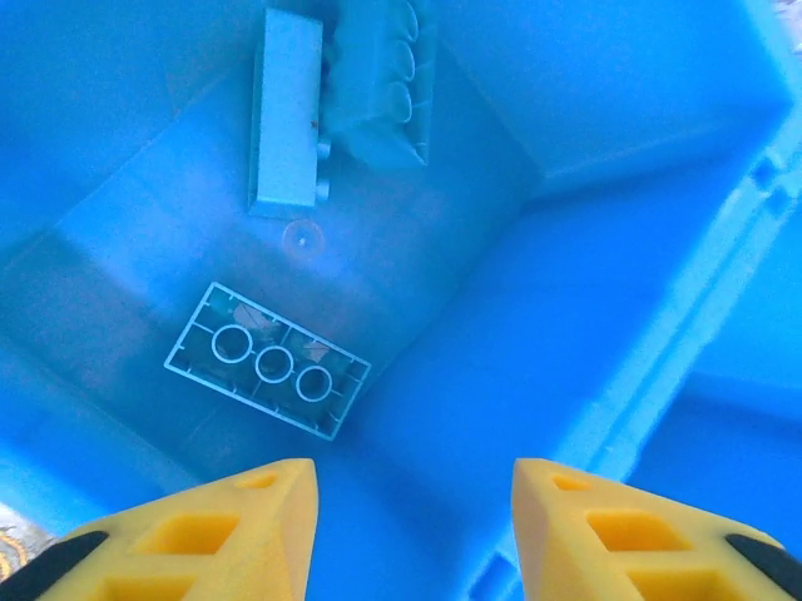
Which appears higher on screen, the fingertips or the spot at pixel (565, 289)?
the spot at pixel (565, 289)
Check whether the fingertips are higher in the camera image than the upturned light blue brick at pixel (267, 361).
no
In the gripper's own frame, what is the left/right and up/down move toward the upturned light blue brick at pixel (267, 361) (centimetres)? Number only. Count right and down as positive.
[-5.5, 2.8]
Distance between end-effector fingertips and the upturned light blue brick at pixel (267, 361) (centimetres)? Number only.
10.7
